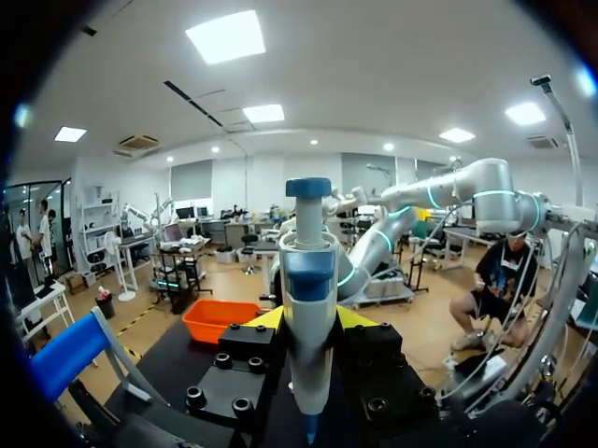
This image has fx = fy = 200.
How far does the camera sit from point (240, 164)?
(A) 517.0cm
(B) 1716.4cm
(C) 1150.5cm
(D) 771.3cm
A
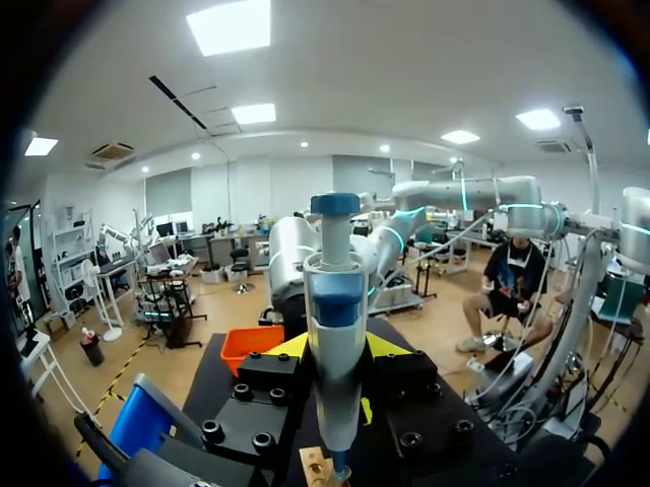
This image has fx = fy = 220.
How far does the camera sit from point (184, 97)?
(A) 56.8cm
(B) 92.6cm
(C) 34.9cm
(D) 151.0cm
D
